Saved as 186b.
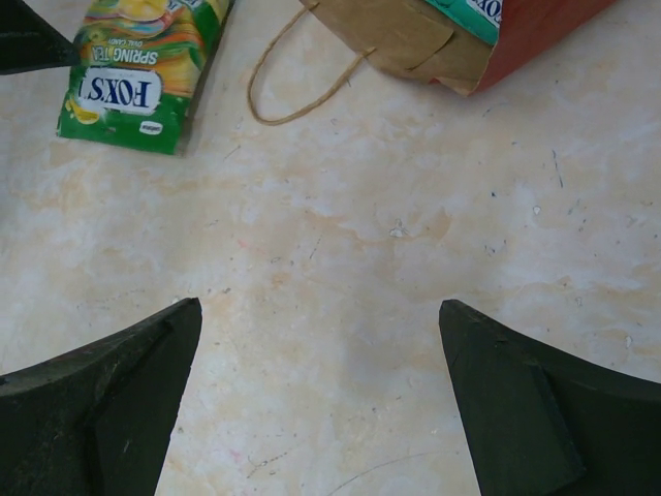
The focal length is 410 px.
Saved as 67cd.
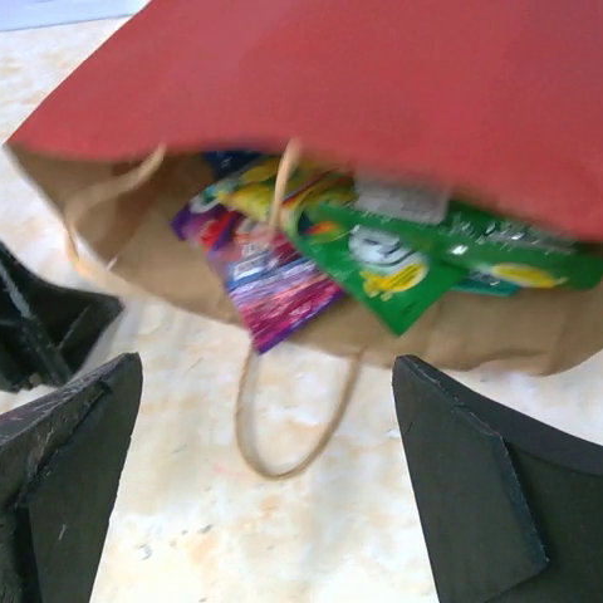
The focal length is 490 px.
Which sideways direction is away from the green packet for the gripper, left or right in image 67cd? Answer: Left.
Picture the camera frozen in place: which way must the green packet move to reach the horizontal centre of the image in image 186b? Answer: Right.
